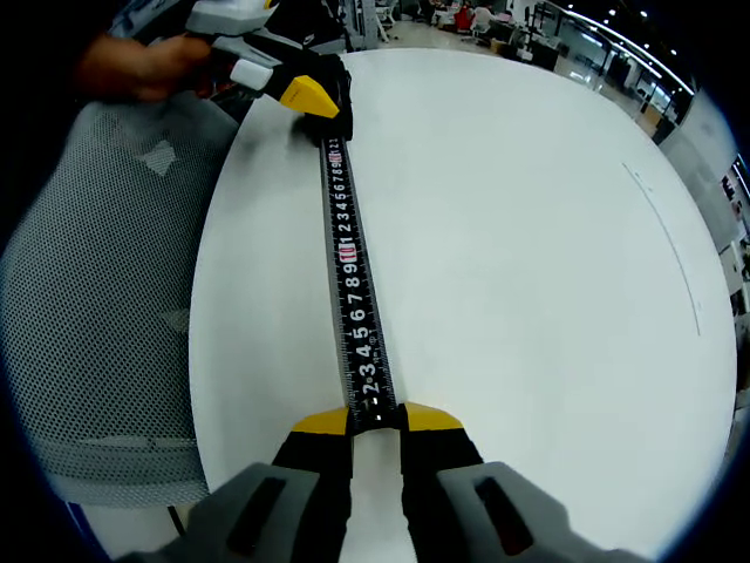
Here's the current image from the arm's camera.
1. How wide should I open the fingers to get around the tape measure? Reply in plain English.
Roughly 0.9 inches.
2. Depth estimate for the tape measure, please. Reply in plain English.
The depth is 4.9 inches.
